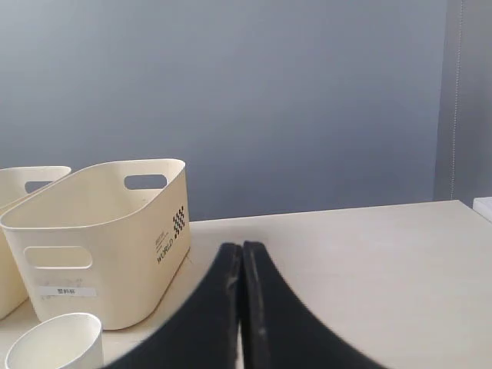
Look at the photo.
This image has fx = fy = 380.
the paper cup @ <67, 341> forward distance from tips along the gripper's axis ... 0.176 meters.
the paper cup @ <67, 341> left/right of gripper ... Left.
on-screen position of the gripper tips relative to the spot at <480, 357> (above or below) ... Above.
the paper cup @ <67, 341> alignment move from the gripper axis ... 0.161 meters left, 0.201 meters down.
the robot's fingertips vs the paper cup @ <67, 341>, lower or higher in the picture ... Higher.
